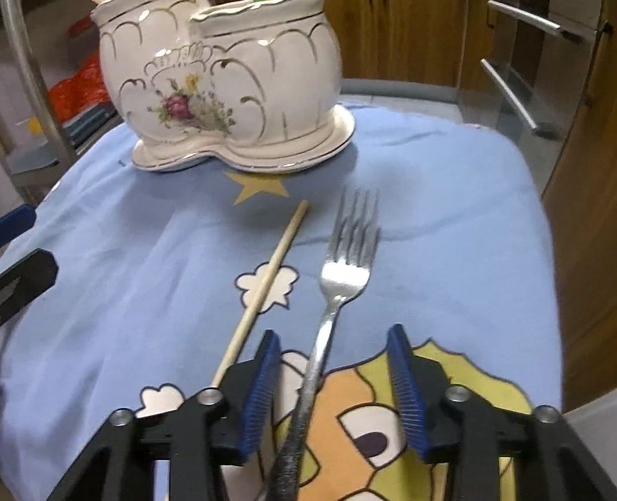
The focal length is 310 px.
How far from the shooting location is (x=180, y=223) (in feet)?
0.61

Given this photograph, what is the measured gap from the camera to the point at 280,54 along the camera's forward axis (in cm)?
13.4

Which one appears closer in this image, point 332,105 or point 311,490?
point 311,490

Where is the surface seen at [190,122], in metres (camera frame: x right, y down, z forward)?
(-0.080, -0.085, 0.185)

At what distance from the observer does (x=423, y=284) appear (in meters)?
0.14

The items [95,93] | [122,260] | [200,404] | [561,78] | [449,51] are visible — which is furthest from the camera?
[449,51]

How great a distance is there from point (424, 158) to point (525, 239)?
3.57 inches

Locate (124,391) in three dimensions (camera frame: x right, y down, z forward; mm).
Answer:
(-90, 66, 119)

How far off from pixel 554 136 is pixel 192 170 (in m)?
0.59

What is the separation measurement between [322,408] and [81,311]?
0.504ft

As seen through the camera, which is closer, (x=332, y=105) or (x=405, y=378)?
(x=405, y=378)

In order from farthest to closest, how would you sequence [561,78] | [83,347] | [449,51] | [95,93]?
[449,51] > [95,93] > [561,78] > [83,347]

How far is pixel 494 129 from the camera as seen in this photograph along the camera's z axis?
0.77 metres

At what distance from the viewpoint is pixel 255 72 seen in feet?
0.45

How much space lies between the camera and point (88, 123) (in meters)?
0.46

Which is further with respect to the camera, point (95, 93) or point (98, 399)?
point (95, 93)

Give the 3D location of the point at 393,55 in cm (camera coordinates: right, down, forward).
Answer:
(37.9, -93.0, 122.1)

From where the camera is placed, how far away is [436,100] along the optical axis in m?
1.34

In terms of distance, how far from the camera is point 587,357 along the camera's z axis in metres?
0.27

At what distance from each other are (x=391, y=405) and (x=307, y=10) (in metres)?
0.19

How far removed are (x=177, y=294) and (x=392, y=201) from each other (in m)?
0.13

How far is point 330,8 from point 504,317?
1.51 metres

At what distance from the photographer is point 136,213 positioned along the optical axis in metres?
0.20
